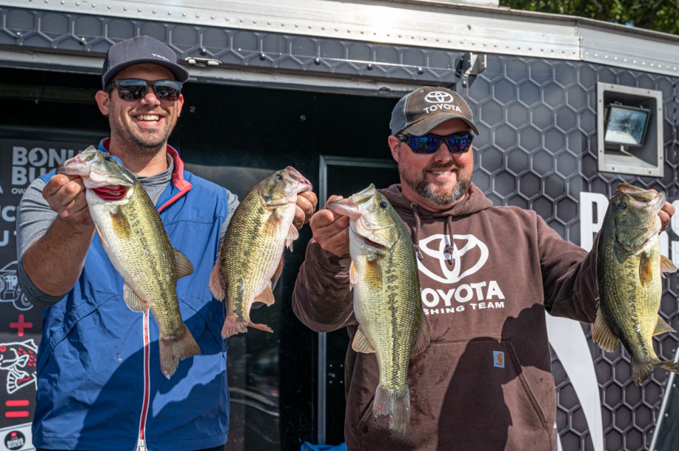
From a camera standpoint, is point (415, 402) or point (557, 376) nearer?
point (415, 402)

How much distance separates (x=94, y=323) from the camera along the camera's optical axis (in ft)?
8.08

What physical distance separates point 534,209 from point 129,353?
2257 mm

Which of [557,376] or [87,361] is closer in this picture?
[87,361]

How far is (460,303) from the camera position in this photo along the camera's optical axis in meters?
2.65

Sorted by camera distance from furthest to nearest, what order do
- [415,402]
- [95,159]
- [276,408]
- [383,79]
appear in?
1. [276,408]
2. [383,79]
3. [415,402]
4. [95,159]

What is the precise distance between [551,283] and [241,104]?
255cm

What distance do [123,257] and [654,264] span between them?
5.62ft

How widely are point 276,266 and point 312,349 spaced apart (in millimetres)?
2456

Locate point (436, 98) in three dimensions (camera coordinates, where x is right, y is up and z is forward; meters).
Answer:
(0.40, 0.52, 2.90)

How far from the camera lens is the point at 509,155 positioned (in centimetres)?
376

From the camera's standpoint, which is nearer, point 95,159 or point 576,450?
point 95,159

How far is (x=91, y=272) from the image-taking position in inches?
98.4

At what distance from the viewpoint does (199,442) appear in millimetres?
2481

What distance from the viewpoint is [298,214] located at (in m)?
2.27

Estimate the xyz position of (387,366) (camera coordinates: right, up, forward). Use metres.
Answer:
(0.15, -0.45, 2.27)

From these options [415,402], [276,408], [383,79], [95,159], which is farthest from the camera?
[276,408]

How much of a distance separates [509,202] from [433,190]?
108cm

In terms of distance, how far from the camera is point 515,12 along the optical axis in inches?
148

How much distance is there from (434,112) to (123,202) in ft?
4.29

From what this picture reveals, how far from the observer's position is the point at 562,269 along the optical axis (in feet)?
9.02

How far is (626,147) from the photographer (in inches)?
158

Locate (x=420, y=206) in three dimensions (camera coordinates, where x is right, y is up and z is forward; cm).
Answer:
(33, 8, 288)
